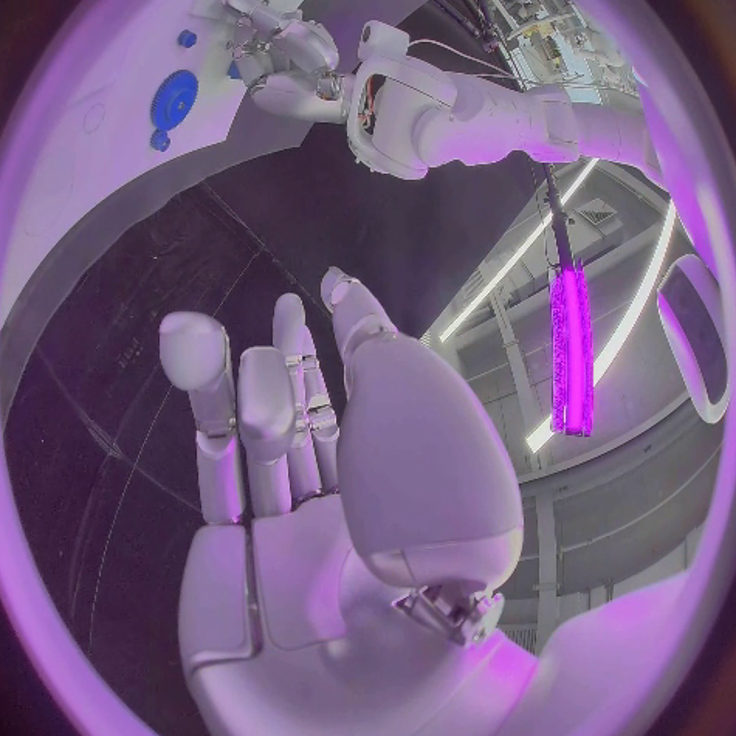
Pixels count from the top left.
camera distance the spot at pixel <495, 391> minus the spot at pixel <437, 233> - 52.4 inches
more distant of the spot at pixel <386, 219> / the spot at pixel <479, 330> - the spot at pixel <479, 330>
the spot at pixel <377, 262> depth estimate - 39.0 inches
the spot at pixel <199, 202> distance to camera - 21.8 inches
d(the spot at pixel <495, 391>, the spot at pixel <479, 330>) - 29.4 inches
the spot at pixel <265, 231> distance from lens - 29.3 inches
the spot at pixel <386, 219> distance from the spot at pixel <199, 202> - 31.5 inches
